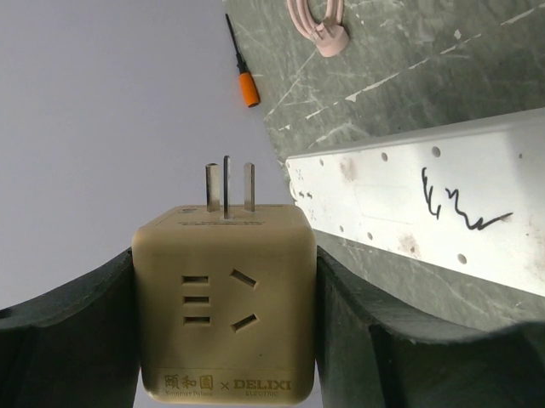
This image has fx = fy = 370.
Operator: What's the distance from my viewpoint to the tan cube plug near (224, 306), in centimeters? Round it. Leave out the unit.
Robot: 11
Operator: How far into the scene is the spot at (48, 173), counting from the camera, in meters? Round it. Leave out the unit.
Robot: 0.59
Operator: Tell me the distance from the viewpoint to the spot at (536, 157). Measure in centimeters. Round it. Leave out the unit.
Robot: 15
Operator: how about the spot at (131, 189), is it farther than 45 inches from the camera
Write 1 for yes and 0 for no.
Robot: 0
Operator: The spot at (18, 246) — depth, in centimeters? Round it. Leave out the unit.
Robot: 57
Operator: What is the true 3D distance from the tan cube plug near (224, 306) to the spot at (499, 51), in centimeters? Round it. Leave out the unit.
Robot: 32
